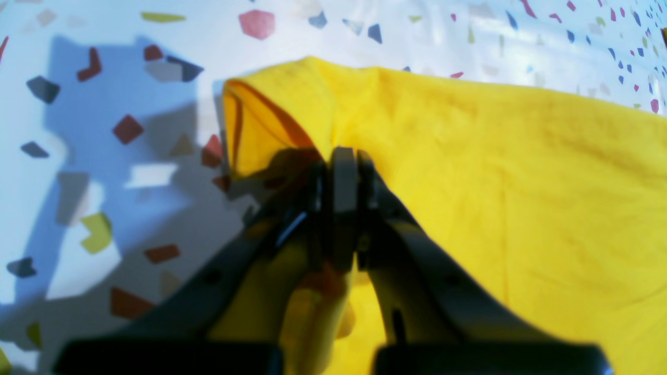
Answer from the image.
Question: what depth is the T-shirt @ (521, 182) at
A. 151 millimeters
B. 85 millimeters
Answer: A

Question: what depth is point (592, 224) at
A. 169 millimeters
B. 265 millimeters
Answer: A

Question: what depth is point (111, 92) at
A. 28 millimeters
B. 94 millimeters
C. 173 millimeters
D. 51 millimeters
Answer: B

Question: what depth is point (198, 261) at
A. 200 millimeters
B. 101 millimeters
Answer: B

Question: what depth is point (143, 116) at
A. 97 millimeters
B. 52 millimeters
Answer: A

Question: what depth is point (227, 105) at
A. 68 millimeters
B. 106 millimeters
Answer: B

